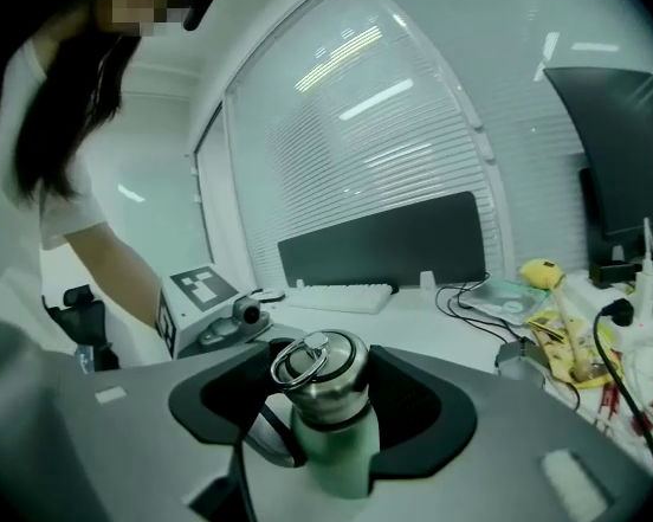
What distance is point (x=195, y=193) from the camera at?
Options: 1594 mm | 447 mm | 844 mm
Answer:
1594 mm
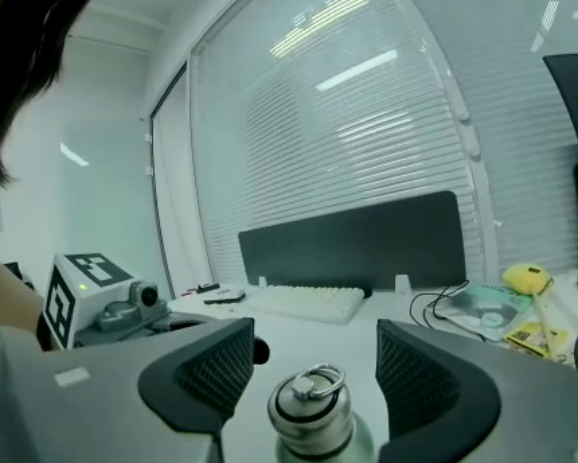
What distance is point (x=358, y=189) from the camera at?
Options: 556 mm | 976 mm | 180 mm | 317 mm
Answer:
556 mm
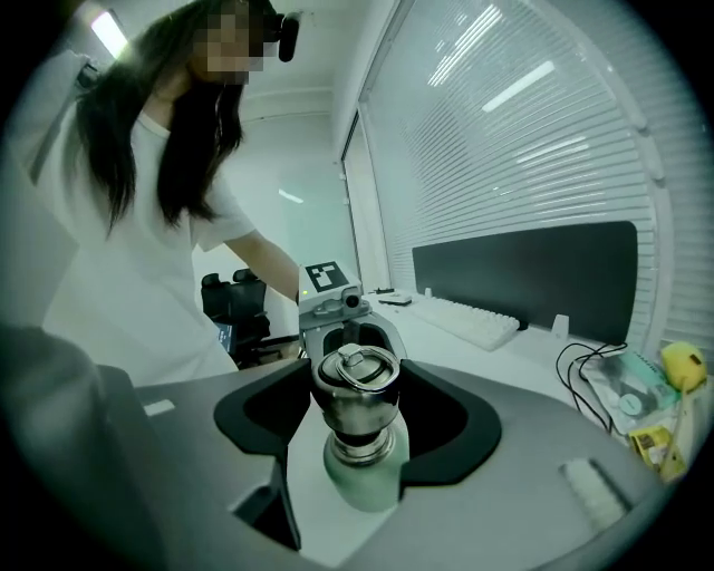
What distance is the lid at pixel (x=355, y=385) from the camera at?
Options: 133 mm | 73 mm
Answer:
73 mm
